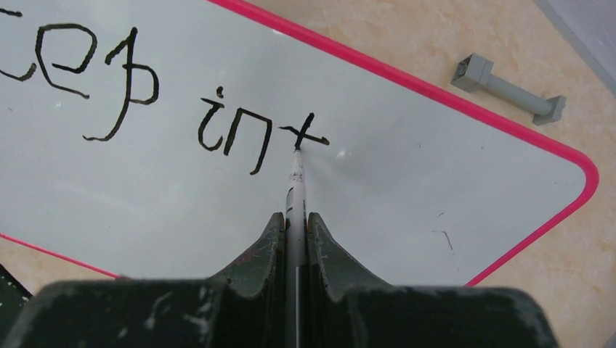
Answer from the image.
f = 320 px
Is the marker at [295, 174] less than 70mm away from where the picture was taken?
nope
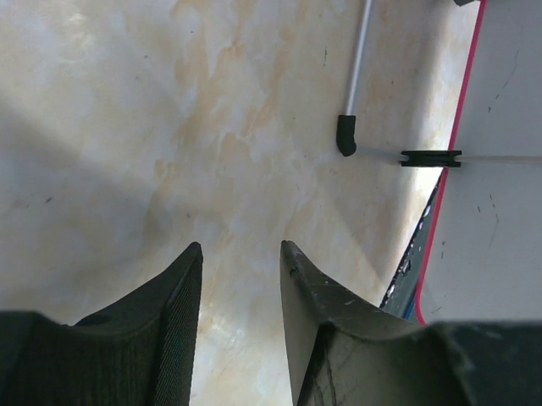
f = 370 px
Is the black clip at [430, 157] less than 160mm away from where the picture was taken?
nope
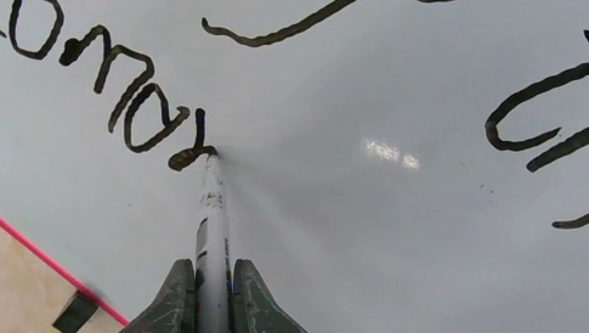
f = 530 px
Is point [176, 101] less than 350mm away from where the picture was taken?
yep
